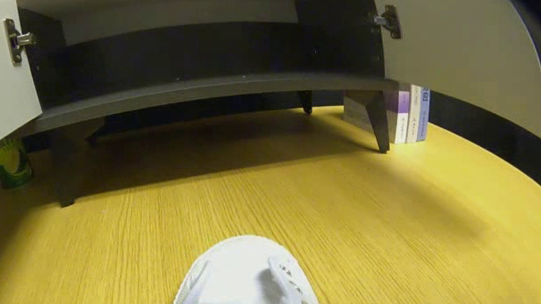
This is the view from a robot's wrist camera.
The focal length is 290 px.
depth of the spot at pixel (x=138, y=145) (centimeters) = 47.5
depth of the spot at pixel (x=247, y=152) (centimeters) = 43.4
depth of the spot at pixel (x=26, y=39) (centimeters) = 19.8
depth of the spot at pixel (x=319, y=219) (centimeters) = 27.8
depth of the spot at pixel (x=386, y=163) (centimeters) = 41.5
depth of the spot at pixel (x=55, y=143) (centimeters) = 26.4
